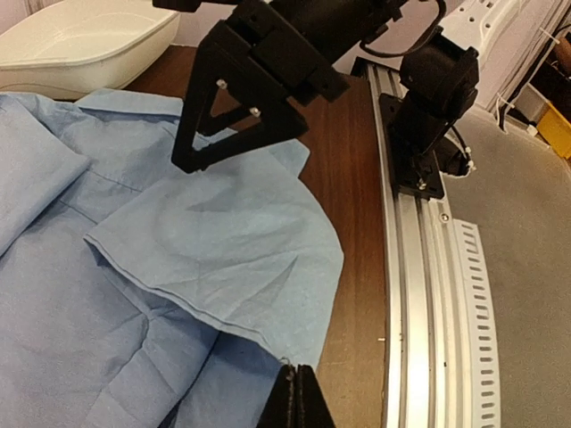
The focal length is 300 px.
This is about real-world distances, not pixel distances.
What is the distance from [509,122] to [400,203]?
45.6 cm

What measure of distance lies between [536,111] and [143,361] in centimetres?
87.5

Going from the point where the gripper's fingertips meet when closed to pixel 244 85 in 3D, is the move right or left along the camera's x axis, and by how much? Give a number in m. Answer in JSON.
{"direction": "left", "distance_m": 0.023}

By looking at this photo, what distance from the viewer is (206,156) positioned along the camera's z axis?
16.1 centimetres

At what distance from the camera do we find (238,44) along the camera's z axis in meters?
0.11

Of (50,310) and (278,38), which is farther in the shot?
(50,310)

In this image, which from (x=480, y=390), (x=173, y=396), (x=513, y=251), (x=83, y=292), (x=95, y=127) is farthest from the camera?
(x=513, y=251)

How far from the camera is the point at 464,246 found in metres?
0.30

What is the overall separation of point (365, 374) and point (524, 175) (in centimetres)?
44.9

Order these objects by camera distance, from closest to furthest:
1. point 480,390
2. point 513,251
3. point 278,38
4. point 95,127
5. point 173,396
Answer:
point 278,38, point 173,396, point 480,390, point 95,127, point 513,251

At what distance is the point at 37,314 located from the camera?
16.7 centimetres

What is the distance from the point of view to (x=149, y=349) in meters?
0.17

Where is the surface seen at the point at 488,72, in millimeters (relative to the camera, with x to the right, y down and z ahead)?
(389, -299, 458)

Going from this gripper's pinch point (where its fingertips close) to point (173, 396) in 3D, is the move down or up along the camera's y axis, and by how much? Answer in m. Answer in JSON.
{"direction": "down", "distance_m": 0.060}

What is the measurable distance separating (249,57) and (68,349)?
22.1 cm

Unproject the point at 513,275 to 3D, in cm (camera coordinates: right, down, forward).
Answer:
(26.6, 6.2, 29.1)

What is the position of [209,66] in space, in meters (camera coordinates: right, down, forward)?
(-0.038, -0.071, 0.119)

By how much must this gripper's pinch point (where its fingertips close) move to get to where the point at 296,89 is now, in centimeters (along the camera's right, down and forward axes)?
(0.1, -11.9, 4.5)

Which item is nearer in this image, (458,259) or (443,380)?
(443,380)

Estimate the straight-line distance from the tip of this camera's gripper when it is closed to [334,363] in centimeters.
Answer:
13.8

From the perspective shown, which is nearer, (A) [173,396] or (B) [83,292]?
(A) [173,396]

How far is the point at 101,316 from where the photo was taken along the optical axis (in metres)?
0.18

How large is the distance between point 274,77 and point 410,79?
0.753 ft

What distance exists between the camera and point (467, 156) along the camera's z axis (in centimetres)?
38.7

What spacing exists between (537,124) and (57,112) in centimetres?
94.1

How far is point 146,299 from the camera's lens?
0.20 m

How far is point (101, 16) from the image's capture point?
0.41 meters
